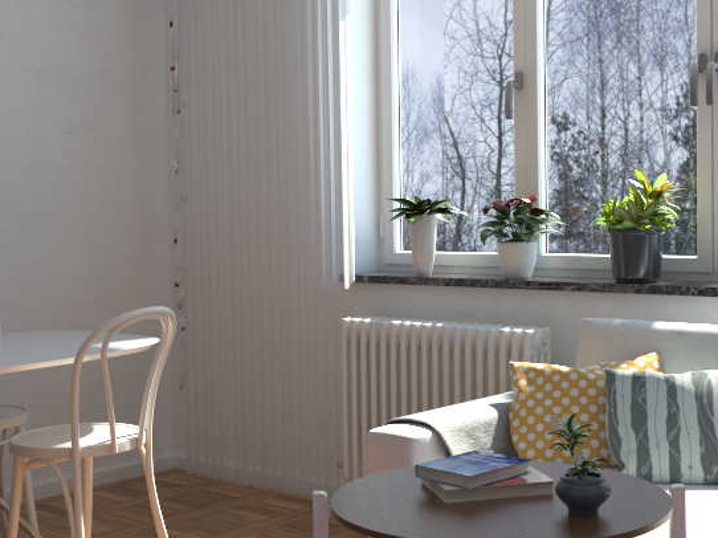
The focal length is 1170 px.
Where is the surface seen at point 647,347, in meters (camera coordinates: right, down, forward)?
(0.86, 0.24, 3.49)

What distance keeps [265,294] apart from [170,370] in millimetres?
811

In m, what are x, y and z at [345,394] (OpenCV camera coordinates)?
(-0.05, 0.48, 4.52)

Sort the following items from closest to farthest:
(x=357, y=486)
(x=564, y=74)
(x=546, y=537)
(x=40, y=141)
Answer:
(x=546, y=537) → (x=357, y=486) → (x=564, y=74) → (x=40, y=141)

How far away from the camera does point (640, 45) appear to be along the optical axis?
13.5ft

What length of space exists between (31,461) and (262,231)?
5.66ft

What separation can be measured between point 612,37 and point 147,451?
217 centimetres

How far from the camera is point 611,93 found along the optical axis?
4.21m

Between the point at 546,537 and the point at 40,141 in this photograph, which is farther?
the point at 40,141

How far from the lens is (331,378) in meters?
4.78

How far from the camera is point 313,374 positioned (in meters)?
4.84

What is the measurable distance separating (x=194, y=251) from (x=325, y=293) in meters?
0.82

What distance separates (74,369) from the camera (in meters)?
3.40

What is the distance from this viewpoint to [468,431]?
327cm

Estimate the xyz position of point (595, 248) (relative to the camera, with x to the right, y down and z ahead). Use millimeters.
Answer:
(872, -76, 4291)

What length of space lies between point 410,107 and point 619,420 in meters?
2.05

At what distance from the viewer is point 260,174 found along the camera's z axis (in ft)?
16.3

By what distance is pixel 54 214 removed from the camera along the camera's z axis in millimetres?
5063

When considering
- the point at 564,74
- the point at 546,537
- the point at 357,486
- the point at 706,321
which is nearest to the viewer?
the point at 546,537

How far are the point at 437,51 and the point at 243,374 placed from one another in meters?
1.61

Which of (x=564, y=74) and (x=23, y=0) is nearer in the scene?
(x=564, y=74)

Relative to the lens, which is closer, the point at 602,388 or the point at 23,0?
the point at 602,388

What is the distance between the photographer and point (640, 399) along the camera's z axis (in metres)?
3.17
